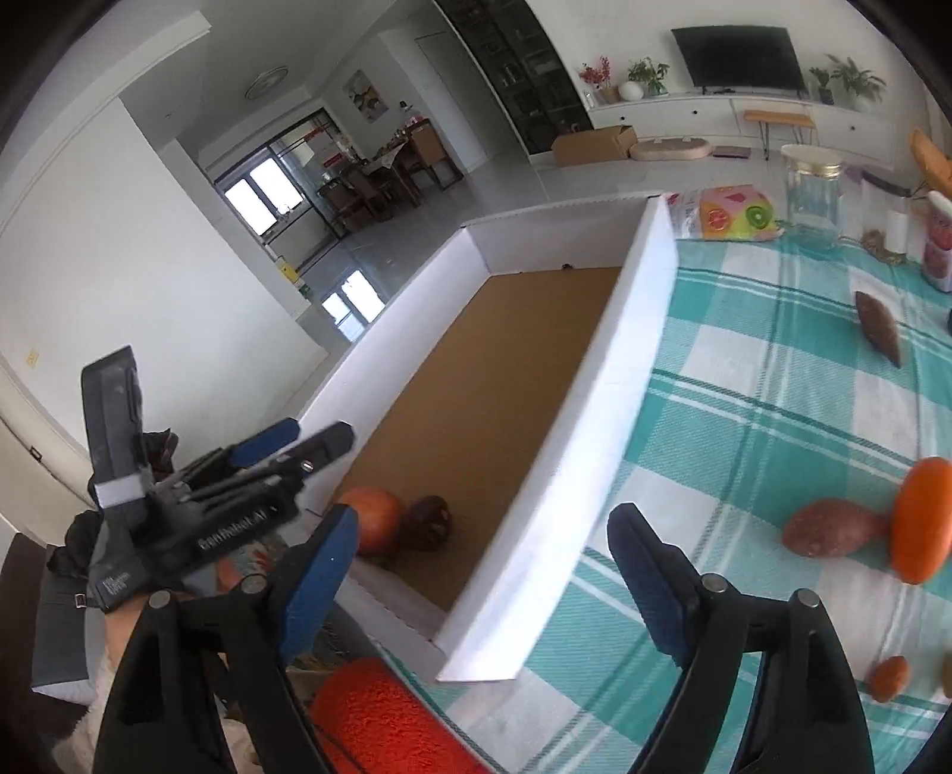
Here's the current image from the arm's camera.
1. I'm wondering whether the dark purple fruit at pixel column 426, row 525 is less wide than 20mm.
Nope.
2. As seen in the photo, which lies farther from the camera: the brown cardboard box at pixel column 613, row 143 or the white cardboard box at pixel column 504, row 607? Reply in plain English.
From the camera's viewpoint, the farther of the brown cardboard box at pixel column 613, row 143 and the white cardboard box at pixel column 504, row 607 is the brown cardboard box.
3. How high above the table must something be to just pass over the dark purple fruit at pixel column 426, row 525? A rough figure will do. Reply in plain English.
Measured up from the table, the highest point of the dark purple fruit at pixel column 426, row 525 is at 34mm.
